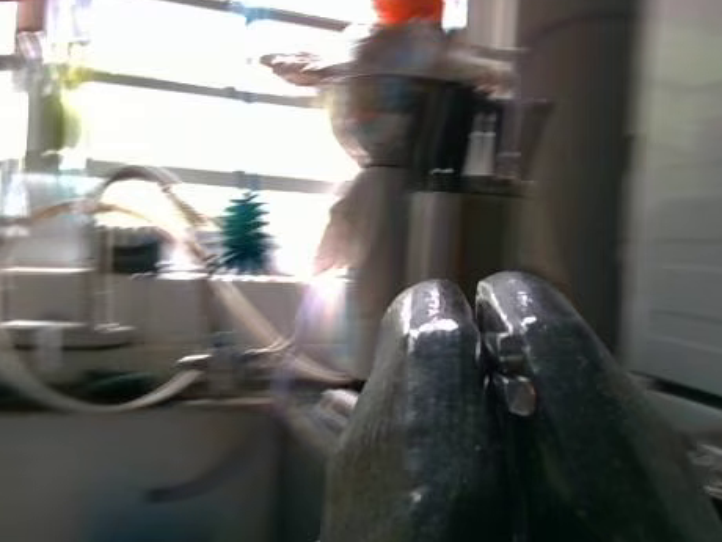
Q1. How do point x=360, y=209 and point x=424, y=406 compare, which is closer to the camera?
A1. point x=424, y=406

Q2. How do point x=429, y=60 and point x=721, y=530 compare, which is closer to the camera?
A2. point x=721, y=530

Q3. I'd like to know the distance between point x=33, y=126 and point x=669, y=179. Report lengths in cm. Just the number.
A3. 69.4

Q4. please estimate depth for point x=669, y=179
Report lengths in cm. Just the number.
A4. 71.5

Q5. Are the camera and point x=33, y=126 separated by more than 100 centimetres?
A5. No

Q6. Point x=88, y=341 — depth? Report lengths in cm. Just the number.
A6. 66.3

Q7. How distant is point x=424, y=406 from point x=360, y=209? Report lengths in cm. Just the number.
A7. 61.2

